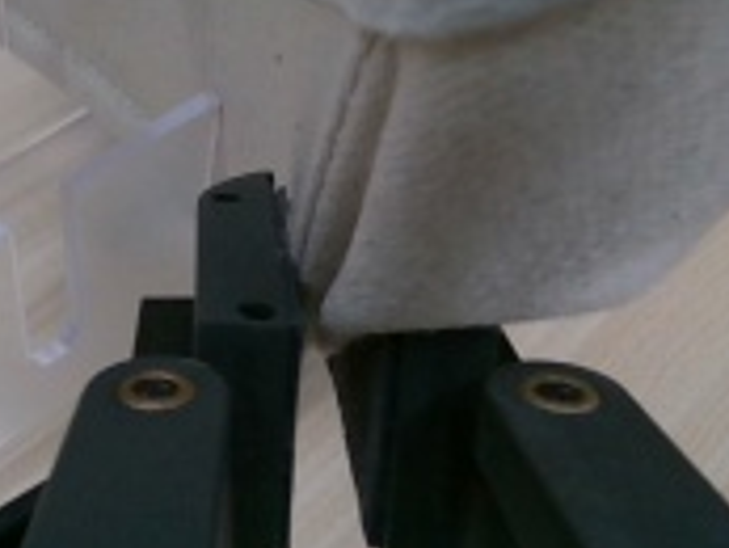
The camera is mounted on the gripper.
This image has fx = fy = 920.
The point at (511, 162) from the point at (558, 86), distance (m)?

0.008 m.

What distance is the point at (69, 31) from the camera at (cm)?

17.1 cm.

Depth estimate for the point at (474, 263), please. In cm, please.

8.9 cm.

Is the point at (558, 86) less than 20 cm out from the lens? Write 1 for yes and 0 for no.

1

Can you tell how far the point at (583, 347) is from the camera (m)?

0.209 m.

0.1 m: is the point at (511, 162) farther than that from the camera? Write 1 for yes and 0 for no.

0

